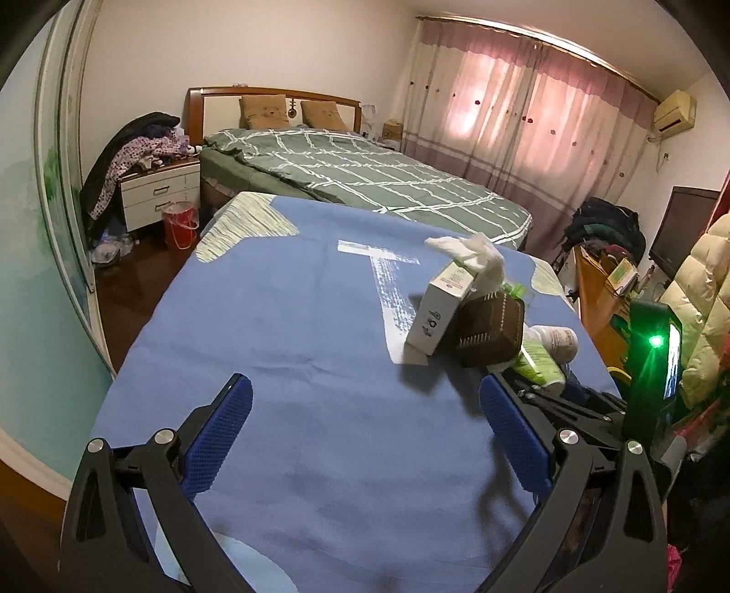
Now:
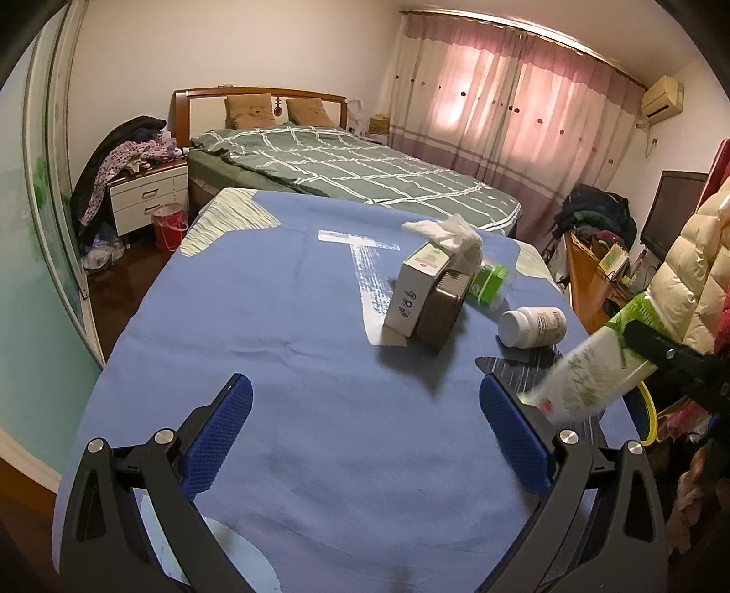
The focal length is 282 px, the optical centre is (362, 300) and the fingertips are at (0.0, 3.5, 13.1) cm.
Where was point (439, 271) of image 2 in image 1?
[464, 292]
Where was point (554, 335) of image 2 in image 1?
[566, 353]
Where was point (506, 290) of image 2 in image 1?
[525, 310]
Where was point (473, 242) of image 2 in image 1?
[497, 263]
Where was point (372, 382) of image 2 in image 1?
[395, 401]
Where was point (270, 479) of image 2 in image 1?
[293, 499]
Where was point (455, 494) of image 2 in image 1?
[472, 512]
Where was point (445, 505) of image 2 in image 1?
[463, 523]
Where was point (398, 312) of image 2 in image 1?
[422, 331]
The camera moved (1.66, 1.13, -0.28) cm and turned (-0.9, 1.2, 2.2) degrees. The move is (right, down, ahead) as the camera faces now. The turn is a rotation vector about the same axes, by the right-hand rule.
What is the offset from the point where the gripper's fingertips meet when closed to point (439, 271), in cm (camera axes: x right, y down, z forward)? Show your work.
In image 1: (464, 292)
Lens distortion: too large to triangulate
Depth ≈ 23.4 cm
Right of the camera ≈ 6.6 cm
Down from the camera ≈ -2.6 cm
Offset = (right, down, depth) - fingertips = (6.6, -2.6, 23.4) - (0.0, 3.5, 13.1) = (6.6, -6.1, 10.3) cm
Would the fingertips close on that exact spot? no
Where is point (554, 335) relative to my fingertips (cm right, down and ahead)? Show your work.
In image 1: (566, 353)
Lens distortion: too large to triangulate
Depth ≈ 27.1 cm
Right of the camera ≈ 22.5 cm
Down from the camera ≈ 4.0 cm
Offset = (right, down, depth) - fingertips = (22.5, 4.0, 27.1) - (0.0, 3.5, 13.1) = (22.5, 0.5, 14.0) cm
Would the fingertips close on that exact spot? no
